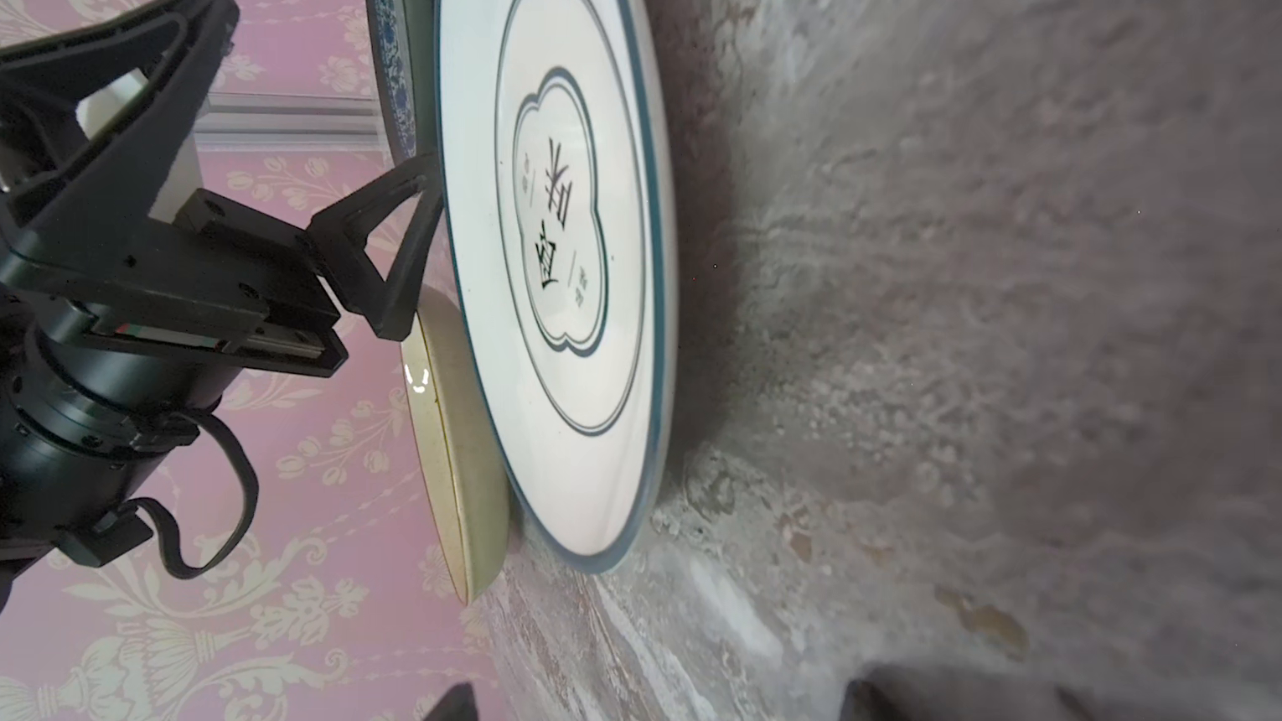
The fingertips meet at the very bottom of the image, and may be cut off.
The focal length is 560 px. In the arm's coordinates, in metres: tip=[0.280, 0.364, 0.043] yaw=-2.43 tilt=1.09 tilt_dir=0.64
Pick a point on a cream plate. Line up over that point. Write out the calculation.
Cream plate: pixel (455, 443)
Spot straight below the gripper: (797, 650)
Gap right in the picture ≈ -0.183 m
Gap up in the picture ≈ -0.034 m (as if seen from straight overhead; perspective puts the point's pixel above the landing spot)
Picture right, in the arm's axes = (cos(yaw), sin(yaw)) = (cos(-2.43), sin(-2.43)) = (-0.757, -0.653)
Picture up, in the arm's axes = (-sin(yaw), cos(yaw)) = (0.653, -0.757)
Move = gap right × picture right + gap up × picture up = -0.183 × (-0.757, -0.653) + (-0.034) × (0.653, -0.757) = (0.116, 0.145) m
Goal = tip + move = (0.280, 0.364) + (0.116, 0.145) = (0.396, 0.509) m
Length of the move = √(0.116² + 0.145²) = 0.186 m
Lined up before moving (within 0.02 m)? 0.186 ≥ 0.02, so no
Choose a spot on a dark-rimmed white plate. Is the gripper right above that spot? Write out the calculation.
Dark-rimmed white plate: pixel (569, 250)
Spot straight below the gripper: (797, 650)
Gap right in the picture ≈ -0.096 m
Gap up in the picture ≈ 0.057 m
Picture right, in the arm's axes = (cos(yaw), sin(yaw)) = (cos(-2.43), sin(-2.43)) = (-0.757, -0.653)
Picture up, in the arm's axes = (-sin(yaw), cos(yaw)) = (0.653, -0.757)
Move = gap right × picture right + gap up × picture up = -0.096 × (-0.757, -0.653) + 0.057 × (0.653, -0.757) = (0.110, 0.020) m
Goal = tip + move = (0.280, 0.364) + (0.110, 0.020) = (0.390, 0.384) m
Length of the move = √(0.110² + 0.020²) = 0.112 m
Lined up (within 0.02 m)? 0.112 ≥ 0.02, so no
